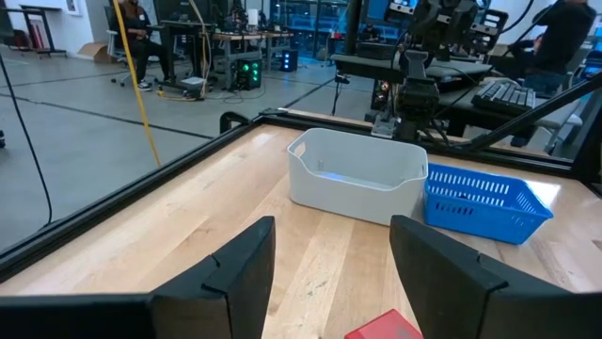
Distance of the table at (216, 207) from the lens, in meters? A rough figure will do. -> The distance between the lens and the table at (216, 207) is 0.43 m.
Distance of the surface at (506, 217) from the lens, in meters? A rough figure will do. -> The distance between the lens and the surface at (506, 217) is 0.38 m.
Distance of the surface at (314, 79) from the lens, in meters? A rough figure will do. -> The distance between the lens and the surface at (314, 79) is 5.41 m.
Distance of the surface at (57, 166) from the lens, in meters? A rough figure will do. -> The distance between the lens and the surface at (57, 166) is 2.19 m.
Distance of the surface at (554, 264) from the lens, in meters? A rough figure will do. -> The distance between the lens and the surface at (554, 264) is 0.38 m.
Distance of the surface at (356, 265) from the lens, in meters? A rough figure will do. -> The distance between the lens and the surface at (356, 265) is 0.35 m.
